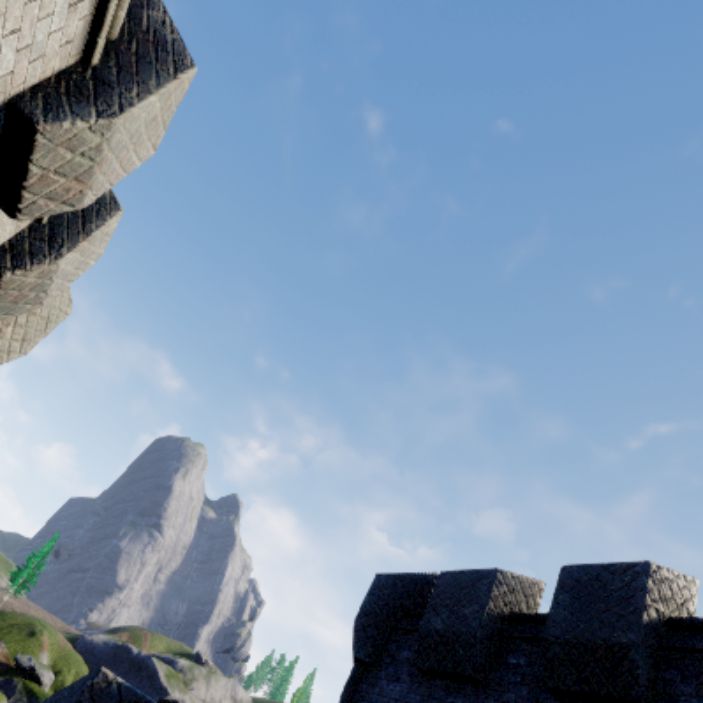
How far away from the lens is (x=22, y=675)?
49.7 m

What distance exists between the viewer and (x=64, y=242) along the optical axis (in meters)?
6.74

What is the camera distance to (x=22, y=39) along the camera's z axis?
3933mm

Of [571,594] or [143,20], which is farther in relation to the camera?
[571,594]

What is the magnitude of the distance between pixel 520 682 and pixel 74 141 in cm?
872

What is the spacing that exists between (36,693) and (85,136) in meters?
60.5

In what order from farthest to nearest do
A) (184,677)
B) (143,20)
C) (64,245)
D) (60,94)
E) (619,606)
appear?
1. (184,677)
2. (619,606)
3. (64,245)
4. (143,20)
5. (60,94)

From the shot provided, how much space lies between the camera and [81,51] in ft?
15.5

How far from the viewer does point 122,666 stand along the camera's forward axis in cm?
6547

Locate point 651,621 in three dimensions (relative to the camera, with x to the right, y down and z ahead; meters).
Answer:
(3.81, 3.47, 6.98)

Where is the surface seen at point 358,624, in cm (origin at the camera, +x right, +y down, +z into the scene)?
(14, 555, 1081)

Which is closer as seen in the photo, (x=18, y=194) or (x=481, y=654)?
(x=18, y=194)

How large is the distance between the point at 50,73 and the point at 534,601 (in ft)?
32.6

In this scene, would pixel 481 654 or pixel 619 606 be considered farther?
pixel 481 654

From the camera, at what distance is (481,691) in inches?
324

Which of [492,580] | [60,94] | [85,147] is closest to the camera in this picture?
[60,94]

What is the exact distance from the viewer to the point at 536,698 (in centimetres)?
754

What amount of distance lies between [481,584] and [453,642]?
1070 millimetres

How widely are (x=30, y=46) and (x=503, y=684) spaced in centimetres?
934

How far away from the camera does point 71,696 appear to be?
215 inches

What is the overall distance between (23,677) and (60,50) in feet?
208

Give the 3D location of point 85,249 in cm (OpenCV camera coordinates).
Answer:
(-334, -123, 714)

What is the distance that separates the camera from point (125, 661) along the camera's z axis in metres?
66.0
